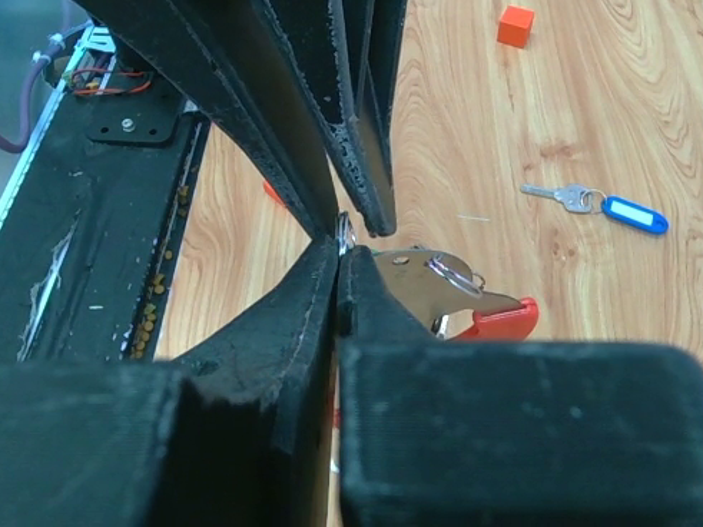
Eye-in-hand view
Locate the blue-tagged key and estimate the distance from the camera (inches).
(614, 209), 17.7 in
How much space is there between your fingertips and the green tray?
The camera can't see the green tray from here.
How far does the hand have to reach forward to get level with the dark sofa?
I can't answer that: there isn't a dark sofa in the photo.
